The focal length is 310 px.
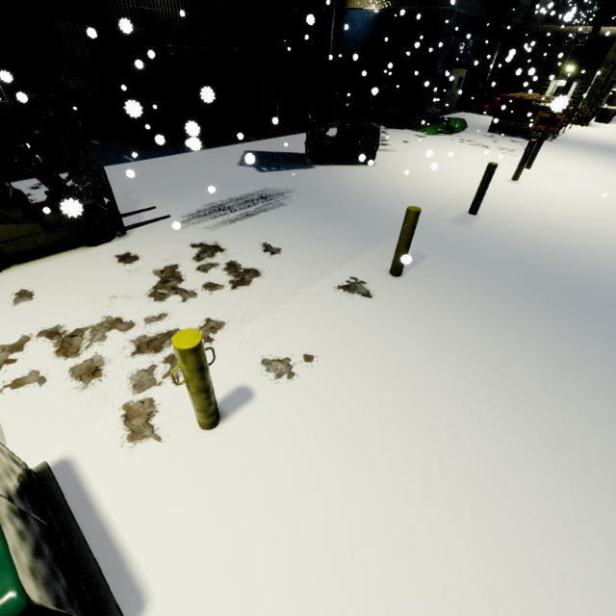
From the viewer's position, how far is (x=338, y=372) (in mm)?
3600

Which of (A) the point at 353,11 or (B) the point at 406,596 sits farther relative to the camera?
(A) the point at 353,11

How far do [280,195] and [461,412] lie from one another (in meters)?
6.79

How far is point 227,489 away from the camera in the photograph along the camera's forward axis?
2588 mm

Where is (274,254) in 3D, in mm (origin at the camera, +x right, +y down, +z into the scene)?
(-629, -1011, 5832)

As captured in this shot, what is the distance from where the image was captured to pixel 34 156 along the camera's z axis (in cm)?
523

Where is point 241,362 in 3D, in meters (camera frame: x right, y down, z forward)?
(-0.79, 0.64, 3.63)

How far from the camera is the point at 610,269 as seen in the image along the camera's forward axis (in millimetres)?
5871

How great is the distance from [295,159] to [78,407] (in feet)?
33.4

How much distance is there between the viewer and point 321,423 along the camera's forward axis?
10.2 feet

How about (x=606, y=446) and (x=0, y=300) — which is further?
(x=0, y=300)

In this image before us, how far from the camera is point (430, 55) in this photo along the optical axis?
708 inches

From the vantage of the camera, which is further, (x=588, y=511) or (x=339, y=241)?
(x=339, y=241)

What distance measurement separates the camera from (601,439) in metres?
3.14

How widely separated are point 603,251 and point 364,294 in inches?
223

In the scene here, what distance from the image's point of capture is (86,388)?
3404 mm

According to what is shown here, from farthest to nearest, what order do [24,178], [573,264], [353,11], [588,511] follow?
[353,11], [24,178], [573,264], [588,511]

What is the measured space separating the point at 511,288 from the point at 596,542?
3676 millimetres

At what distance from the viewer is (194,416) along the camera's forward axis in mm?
3068

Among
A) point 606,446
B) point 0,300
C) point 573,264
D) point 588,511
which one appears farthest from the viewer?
point 573,264

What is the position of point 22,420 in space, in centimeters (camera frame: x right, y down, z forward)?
(-285, 112, 308)

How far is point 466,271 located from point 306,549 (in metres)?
4.91

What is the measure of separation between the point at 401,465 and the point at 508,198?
878 cm
